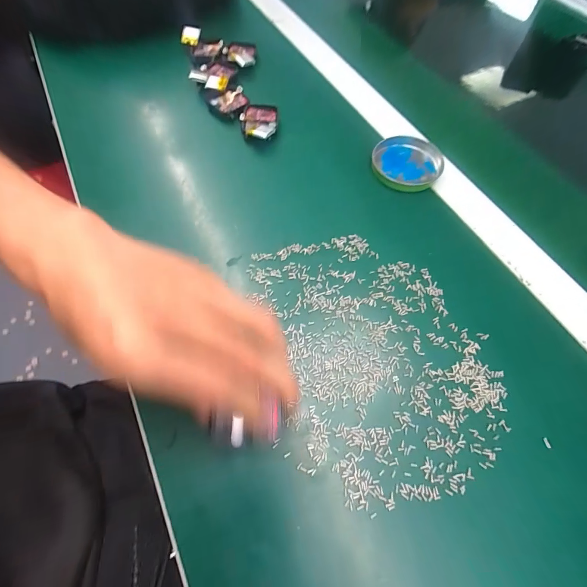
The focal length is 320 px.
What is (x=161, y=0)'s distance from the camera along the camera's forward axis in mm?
410

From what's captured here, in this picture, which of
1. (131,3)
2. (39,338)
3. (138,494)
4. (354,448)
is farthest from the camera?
(39,338)

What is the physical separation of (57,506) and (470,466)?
0.994ft

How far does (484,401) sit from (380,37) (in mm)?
1553

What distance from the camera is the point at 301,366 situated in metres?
0.223

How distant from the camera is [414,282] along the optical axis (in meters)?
0.255

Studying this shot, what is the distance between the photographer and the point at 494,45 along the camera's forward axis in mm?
1289

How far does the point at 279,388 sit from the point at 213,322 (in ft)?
0.176

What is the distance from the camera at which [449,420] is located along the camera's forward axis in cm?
20.8

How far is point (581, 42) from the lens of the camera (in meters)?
0.431

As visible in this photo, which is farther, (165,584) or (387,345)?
(165,584)

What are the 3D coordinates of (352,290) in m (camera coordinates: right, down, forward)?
(0.046, -0.003, 0.251)

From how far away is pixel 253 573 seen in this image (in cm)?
22.2

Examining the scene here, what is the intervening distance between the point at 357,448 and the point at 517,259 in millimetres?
203

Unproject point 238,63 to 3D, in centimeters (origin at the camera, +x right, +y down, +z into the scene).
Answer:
(-6.3, -26.3, 36.7)

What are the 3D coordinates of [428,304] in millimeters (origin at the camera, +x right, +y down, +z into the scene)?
(104, 9, 247)

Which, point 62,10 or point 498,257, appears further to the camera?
point 62,10

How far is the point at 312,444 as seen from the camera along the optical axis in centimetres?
20.1

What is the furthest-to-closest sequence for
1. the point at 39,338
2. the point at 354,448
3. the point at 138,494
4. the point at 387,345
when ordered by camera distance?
the point at 39,338
the point at 138,494
the point at 387,345
the point at 354,448

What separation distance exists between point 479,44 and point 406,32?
324 mm

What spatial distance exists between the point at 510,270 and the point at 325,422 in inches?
7.78

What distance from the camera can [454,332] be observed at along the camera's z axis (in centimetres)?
23.6
